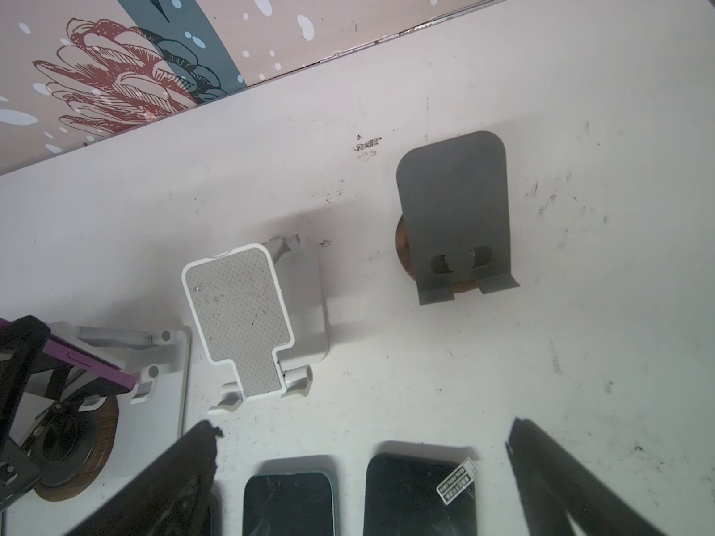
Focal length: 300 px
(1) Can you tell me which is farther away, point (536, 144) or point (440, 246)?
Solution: My answer is point (536, 144).
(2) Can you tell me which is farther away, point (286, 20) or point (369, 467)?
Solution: My answer is point (286, 20).
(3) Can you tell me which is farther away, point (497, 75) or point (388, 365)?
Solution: My answer is point (497, 75).
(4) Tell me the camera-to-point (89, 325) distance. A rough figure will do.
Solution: Roughly 14 inches.
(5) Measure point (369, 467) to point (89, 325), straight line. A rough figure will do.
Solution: It comes to 13 inches.
